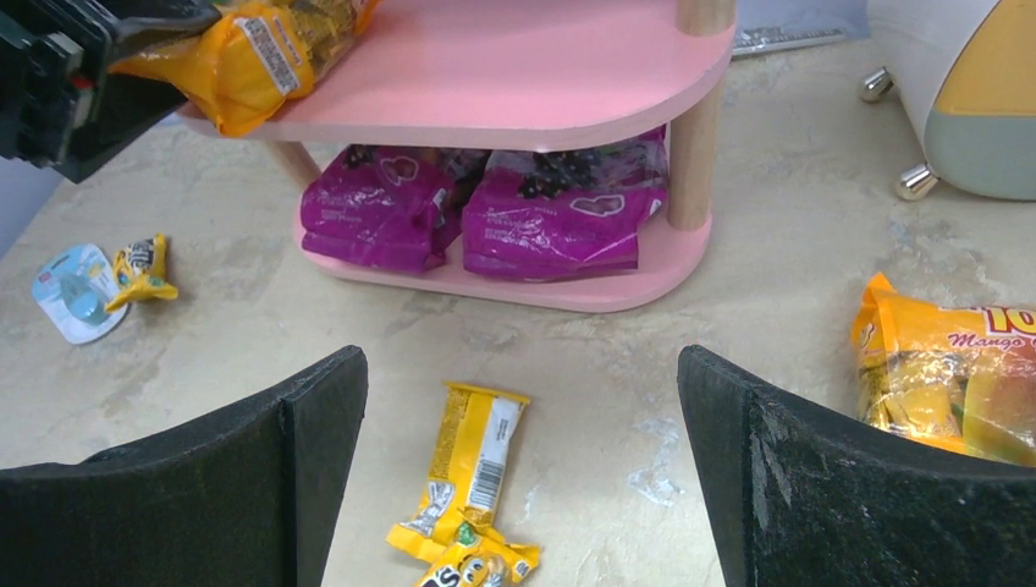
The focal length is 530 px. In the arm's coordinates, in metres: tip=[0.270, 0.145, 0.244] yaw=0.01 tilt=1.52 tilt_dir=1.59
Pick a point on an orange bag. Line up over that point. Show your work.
Orange bag: at (257, 61)
Where the gripper would land: (603, 537)
Error right in the picture ~ -0.147 m
Error up in the picture ~ 0.195 m
Picture right, in the arm's axes = (cos(yaw), sin(yaw)) = (cos(0.01), sin(0.01)) = (1.000, 0.010)
Picture up, in the arm's axes = (-sin(yaw), cos(yaw)) = (-0.010, 1.000)
Move = error right * picture right + error up * picture up = -0.147 * (1.000, 0.010) + 0.195 * (-0.010, 1.000) = (-0.149, 0.194) m
New position = tip + move = (0.270, 0.145) + (-0.149, 0.194) = (0.121, 0.339) m
Distance to move = sqrt((-0.149)**2 + 0.194**2) = 0.245 m
Lined up to begin with (within 0.02 m)? 0.245 >= 0.02, so no
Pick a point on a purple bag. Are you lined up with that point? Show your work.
Purple bag: at (555, 213)
Where the gripper would land: (603, 537)
Error right in the picture ~ -0.008 m
Error up in the picture ~ 0.189 m
Picture right, in the arm's axes = (cos(yaw), sin(yaw)) = (cos(0.01), sin(0.01)) = (1.000, 0.010)
Picture up, in the arm's axes = (-sin(yaw), cos(yaw)) = (-0.010, 1.000)
Move = error right * picture right + error up * picture up = -0.008 * (1.000, 0.010) + 0.189 * (-0.010, 1.000) = (-0.010, 0.189) m
New position = tip + move = (0.270, 0.145) + (-0.010, 0.189) = (0.260, 0.334) m
Distance to move = sqrt((-0.010)**2 + 0.189**2) = 0.189 m
Lined up (within 0.02 m)? 0.189 >= 0.02, so no
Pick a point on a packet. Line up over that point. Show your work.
Packet: at (484, 410)
Where the gripper would land: (603, 537)
Error right in the picture ~ -0.075 m
Error up in the picture ~ 0.083 m
Picture right, in the arm's axes = (cos(yaw), sin(yaw)) = (cos(0.01), sin(0.01)) = (1.000, 0.010)
Picture up, in the arm's axes = (-sin(yaw), cos(yaw)) = (-0.010, 1.000)
Move = error right * picture right + error up * picture up = -0.075 * (1.000, 0.010) + 0.083 * (-0.010, 1.000) = (-0.076, 0.082) m
New position = tip + move = (0.270, 0.145) + (-0.076, 0.082) = (0.194, 0.227) m
Distance to move = sqrt((-0.076)**2 + 0.082**2) = 0.112 m
Lined up to begin with (within 0.02 m)? 0.112 >= 0.02, so no
